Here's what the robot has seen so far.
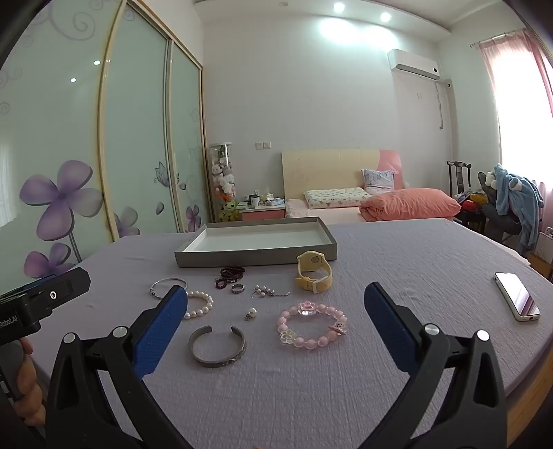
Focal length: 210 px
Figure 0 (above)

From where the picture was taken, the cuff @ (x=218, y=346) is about 0.7ft away.
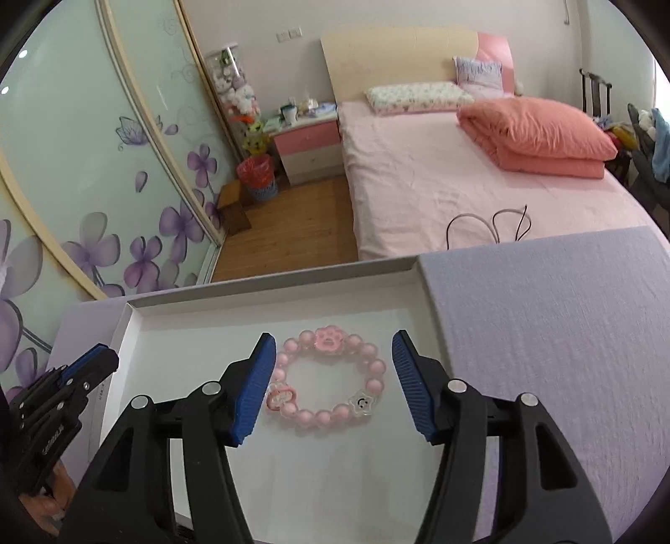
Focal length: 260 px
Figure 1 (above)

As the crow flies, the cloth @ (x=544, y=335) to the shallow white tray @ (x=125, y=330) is 1.4ft.
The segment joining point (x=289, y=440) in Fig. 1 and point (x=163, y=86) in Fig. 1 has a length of 5.7ft.
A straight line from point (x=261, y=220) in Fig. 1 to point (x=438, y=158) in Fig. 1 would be 3.8ft long.
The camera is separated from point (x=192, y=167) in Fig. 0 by 6.6ft.
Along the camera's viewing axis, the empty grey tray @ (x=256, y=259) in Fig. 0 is 1.3ft out.
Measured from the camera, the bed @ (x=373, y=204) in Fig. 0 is 4.7ft away.
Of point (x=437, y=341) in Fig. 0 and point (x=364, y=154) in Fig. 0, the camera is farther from point (x=364, y=154) in Fig. 0.
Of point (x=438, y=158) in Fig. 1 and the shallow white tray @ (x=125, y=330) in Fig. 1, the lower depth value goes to the shallow white tray @ (x=125, y=330) in Fig. 1.
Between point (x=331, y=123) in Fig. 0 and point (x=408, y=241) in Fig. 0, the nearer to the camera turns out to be point (x=408, y=241) in Fig. 0.
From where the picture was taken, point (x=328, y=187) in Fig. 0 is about 7.8ft away.
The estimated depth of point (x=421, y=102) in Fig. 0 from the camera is 6.9ft.
